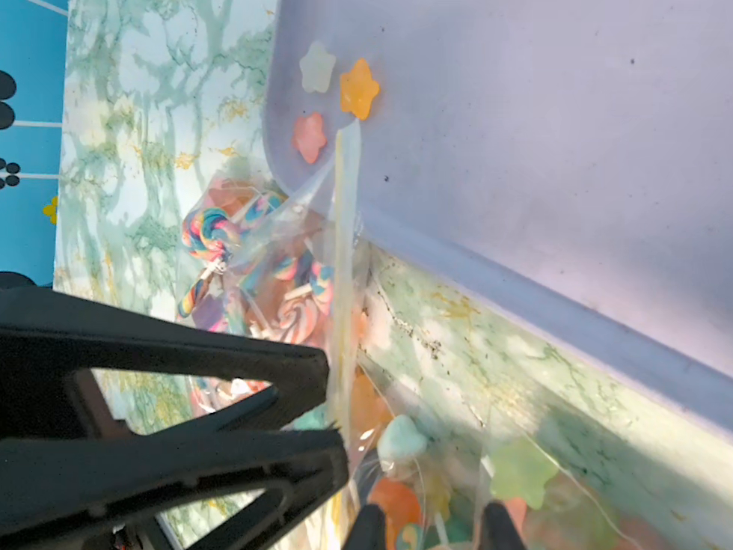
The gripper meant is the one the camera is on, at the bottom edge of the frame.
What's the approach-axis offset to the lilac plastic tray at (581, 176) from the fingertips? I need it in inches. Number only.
3.3
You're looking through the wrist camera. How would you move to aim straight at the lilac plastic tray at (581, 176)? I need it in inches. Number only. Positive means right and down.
[1.9, -1.5]
